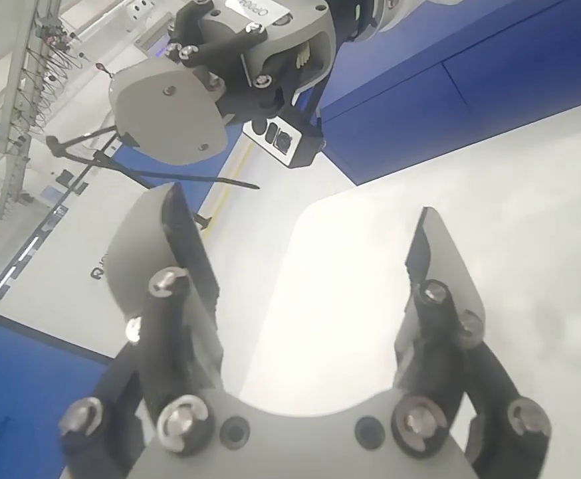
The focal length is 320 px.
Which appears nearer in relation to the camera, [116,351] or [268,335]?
[268,335]

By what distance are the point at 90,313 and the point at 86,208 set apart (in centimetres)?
85.7

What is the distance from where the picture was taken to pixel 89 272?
104.11 inches

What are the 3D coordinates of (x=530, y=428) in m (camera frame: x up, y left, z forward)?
(-0.043, -0.054, 0.069)

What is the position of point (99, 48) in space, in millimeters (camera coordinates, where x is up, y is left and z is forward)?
(2844, 2878, 4558)

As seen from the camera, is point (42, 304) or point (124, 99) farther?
point (42, 304)

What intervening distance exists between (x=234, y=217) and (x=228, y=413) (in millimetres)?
2942

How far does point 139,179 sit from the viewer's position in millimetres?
2988

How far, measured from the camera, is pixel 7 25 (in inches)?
157.26

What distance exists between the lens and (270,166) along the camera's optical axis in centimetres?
294.3

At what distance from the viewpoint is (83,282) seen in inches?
102.69

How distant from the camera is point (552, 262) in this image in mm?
308

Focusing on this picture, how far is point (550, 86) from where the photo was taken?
410 millimetres

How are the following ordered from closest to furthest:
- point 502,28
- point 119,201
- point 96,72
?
point 502,28 < point 119,201 < point 96,72

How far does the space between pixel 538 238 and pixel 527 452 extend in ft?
1.132

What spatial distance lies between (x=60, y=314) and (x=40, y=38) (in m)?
4.110

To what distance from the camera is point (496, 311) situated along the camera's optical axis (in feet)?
1.075

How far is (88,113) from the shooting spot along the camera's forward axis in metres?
4.760

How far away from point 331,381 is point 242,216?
2454 millimetres

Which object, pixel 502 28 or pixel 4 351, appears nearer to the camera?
pixel 502 28

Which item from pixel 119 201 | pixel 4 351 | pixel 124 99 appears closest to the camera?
pixel 124 99

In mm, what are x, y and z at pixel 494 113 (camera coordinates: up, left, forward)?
(204, -330, 476)

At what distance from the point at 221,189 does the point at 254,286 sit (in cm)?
179.7
